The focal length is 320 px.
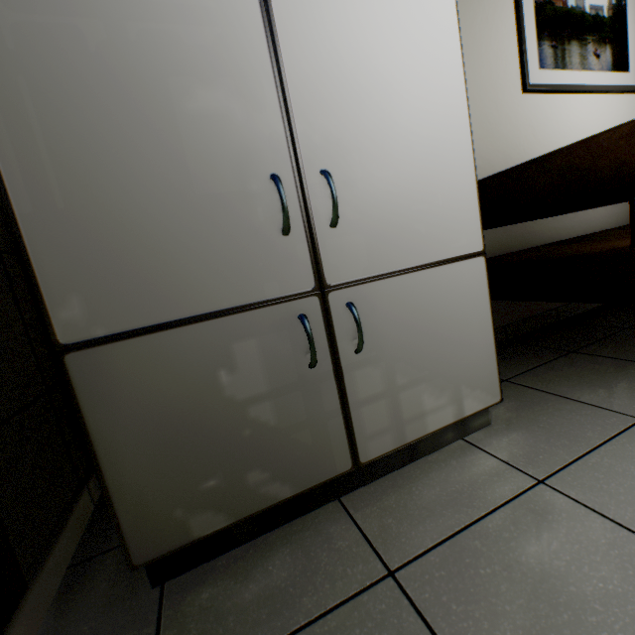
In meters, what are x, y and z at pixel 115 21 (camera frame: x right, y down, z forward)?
(-0.41, -0.60, 0.65)

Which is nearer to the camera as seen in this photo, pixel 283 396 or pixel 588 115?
pixel 283 396

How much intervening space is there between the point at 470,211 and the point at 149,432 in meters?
1.10

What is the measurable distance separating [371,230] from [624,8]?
3.10 metres

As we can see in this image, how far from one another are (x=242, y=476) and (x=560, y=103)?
285cm

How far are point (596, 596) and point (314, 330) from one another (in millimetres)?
767

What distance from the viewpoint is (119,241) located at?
677 millimetres

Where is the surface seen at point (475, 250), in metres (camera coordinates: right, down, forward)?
(0.52, -0.22, 1.04)

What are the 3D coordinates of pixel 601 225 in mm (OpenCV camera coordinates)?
(2097, -677, 2342)

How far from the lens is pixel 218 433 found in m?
0.78

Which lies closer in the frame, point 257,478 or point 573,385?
point 257,478

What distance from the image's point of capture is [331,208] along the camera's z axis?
847mm

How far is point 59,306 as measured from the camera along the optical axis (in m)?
0.65

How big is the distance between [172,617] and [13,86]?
114 centimetres

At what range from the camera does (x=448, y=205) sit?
0.99m

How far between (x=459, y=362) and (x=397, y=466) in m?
0.40

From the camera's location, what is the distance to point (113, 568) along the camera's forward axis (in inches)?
34.8

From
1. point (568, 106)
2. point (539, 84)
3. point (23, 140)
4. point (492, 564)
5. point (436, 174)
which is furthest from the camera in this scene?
point (568, 106)

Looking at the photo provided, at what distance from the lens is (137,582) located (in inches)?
32.4

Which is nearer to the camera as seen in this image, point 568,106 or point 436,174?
point 436,174

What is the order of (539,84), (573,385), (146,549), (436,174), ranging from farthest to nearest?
(539,84), (573,385), (436,174), (146,549)

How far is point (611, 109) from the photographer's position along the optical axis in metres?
2.29

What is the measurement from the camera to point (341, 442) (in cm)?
91
